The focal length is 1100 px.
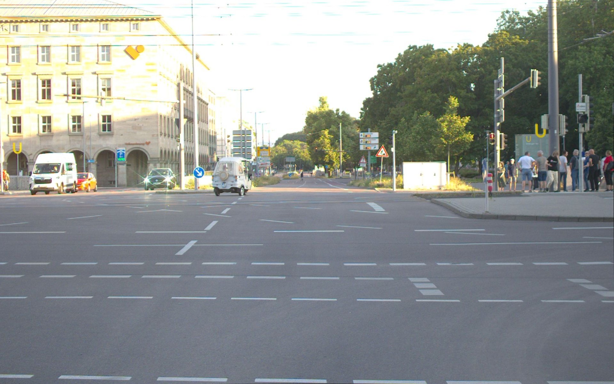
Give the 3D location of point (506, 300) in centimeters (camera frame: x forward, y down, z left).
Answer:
(1249, 127, -229)

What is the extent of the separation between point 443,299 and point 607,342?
2901 millimetres

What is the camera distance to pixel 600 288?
13.7m

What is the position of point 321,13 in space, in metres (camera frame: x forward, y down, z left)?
(39.04, -6.18, -0.60)

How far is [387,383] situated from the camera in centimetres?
793

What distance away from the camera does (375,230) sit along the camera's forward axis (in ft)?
75.7

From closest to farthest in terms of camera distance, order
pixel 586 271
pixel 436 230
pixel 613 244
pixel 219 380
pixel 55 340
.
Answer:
pixel 219 380
pixel 55 340
pixel 586 271
pixel 613 244
pixel 436 230

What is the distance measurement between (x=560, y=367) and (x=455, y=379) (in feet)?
3.35

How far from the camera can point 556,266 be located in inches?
638

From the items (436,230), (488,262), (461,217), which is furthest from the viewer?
(461,217)

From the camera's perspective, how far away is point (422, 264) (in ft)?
54.1

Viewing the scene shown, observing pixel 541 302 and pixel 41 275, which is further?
pixel 41 275

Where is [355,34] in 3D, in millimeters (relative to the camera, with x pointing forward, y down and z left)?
(35957, -5023, -1667)

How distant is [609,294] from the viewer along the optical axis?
13.0 m

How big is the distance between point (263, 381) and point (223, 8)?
28987 millimetres

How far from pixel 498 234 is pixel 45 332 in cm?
1325

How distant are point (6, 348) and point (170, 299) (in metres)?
3.31

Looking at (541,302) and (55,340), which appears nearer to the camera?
(55,340)

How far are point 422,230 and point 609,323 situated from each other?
1218 cm

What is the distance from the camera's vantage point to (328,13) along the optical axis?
3913cm

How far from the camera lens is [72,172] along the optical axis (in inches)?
2782

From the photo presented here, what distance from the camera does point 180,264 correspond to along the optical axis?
16.3 metres
